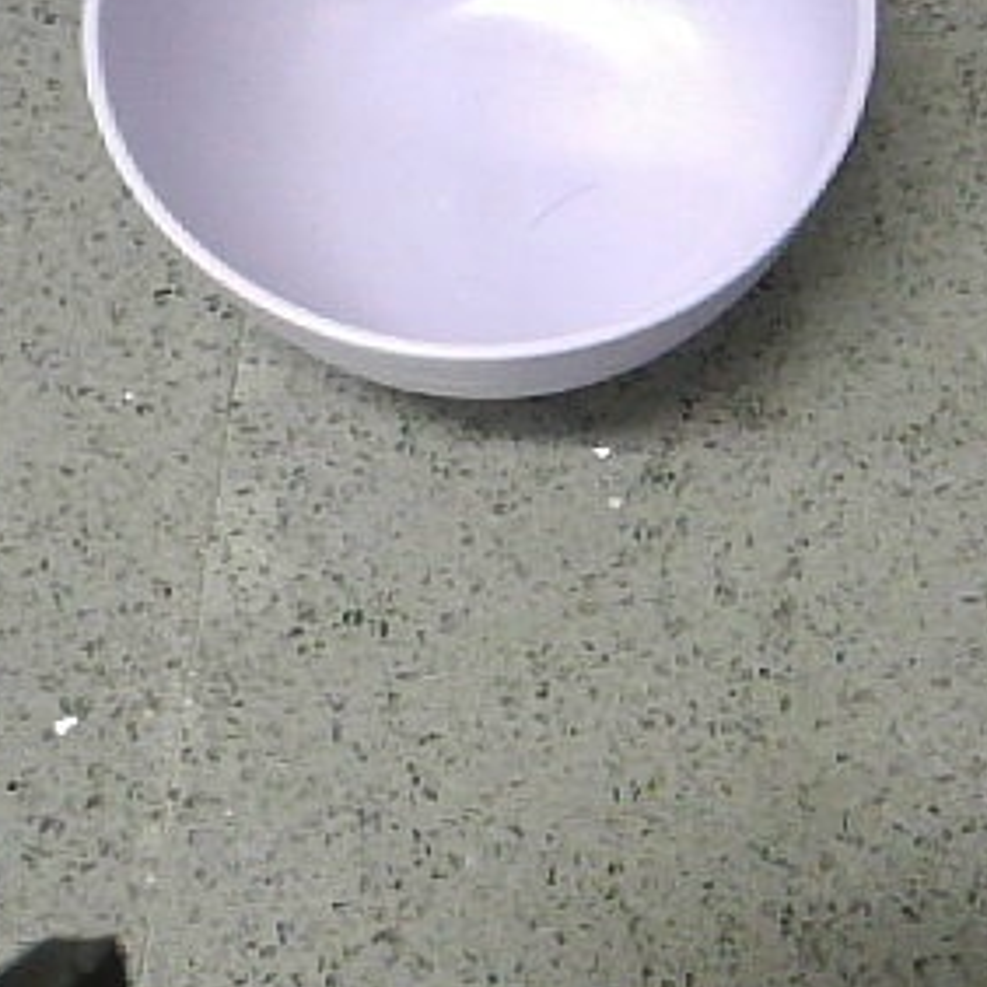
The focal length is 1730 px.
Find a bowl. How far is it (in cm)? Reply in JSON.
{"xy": [491, 117], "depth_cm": 34.4}
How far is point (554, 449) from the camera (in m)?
0.328
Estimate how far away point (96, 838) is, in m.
0.305
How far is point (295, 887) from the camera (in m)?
0.302
